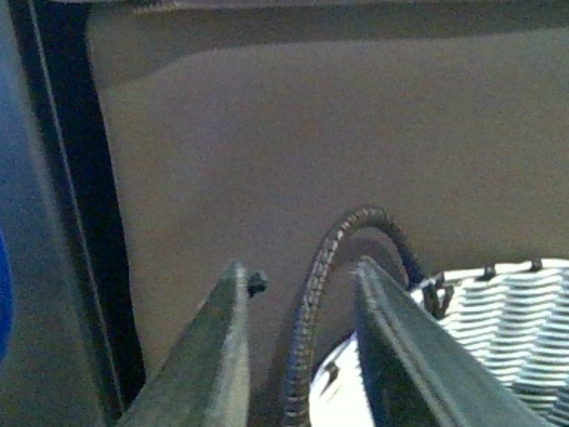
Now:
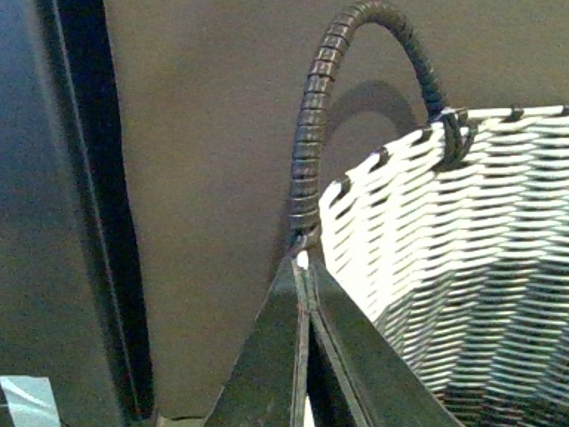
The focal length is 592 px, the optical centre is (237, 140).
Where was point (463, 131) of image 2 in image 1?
[440, 293]
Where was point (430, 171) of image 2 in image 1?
hidden
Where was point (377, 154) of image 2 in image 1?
hidden
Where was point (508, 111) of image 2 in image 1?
[482, 272]
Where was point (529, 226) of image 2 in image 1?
[503, 357]
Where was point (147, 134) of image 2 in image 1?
[153, 278]
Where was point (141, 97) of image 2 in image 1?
[148, 249]
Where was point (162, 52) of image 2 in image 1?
[167, 215]
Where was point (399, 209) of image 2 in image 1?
hidden
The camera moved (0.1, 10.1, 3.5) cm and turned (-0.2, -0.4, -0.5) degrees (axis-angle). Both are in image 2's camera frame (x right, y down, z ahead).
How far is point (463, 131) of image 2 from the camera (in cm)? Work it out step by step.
Same point in image 1: (440, 293)
Lens distortion: small
Corrected for the turn = (440, 293) rotated by (0.2, 0.4, 0.5) degrees = (443, 293)
Disparity in y = 293 - 131 = 162 px
Pixels from centre = 293 - 140 = 153 px
Depth = (focal length × move down - pixels from centre × move ahead) / disparity = (592 × 10.1 - 153 × 3.5) / 162 = (5979.2 - 535.5) / 162 = 5443.7 / 162 = 33.6 cm
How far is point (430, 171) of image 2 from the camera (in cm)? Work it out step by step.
Same point in image 1: hidden, so can't triangulate
Depth by eye ≈ 33.7 cm
